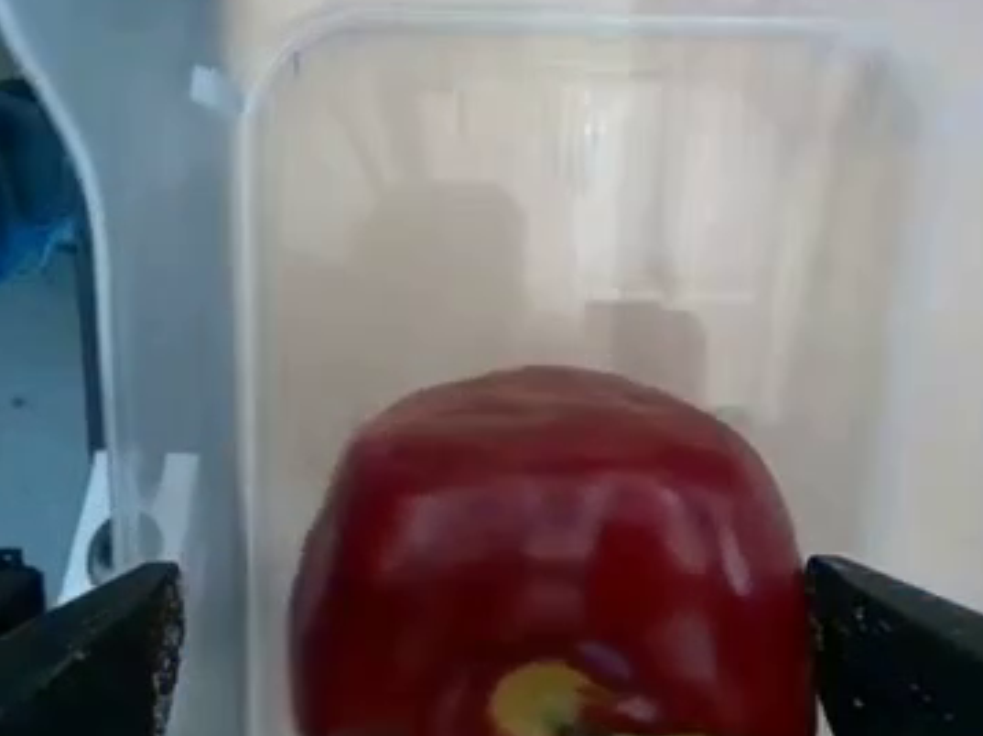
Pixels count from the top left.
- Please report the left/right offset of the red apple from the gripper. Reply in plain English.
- To be in line with the red apple, the fingertips should slide 0.6 cm to the right.
